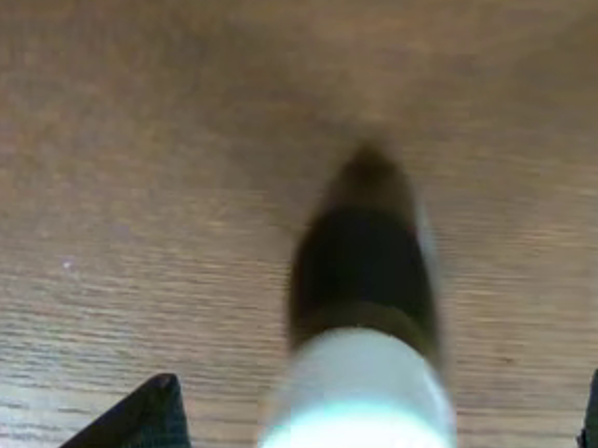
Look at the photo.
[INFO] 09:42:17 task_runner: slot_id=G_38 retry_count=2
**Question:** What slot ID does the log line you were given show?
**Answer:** G_38

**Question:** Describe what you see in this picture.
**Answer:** A blurry object with a white rounded end and a dark brown tapered tip is in front of a brown, wood-like surface, with dark gripper parts at the lower edges.

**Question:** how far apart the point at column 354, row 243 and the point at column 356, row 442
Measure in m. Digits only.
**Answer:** 0.101

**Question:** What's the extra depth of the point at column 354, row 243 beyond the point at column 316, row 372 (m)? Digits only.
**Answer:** 0.091

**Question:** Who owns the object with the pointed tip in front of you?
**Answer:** I can't tell who owns it from the photo.

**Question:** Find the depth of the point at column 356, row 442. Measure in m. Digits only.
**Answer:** 0.099

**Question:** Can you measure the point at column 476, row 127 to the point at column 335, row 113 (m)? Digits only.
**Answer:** 0.042

